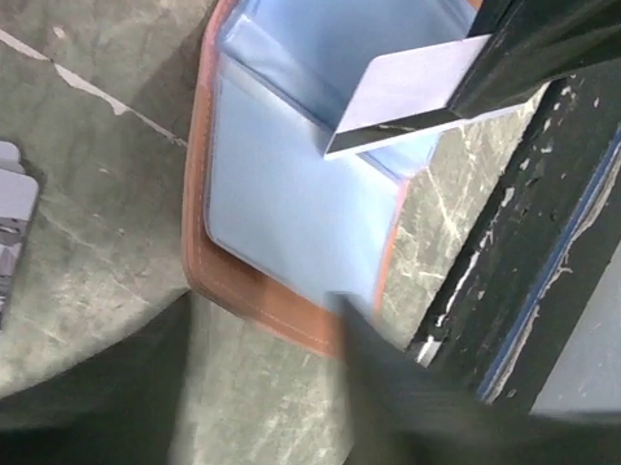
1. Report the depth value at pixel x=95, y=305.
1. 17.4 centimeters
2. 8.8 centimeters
1
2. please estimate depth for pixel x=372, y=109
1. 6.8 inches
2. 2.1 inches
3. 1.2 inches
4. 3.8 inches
1
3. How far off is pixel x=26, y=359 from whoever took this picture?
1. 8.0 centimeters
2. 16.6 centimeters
2
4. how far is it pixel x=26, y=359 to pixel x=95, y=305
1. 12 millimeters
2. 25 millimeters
2
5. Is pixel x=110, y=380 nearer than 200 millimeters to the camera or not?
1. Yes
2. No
1
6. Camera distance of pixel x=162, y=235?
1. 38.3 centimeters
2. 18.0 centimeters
2
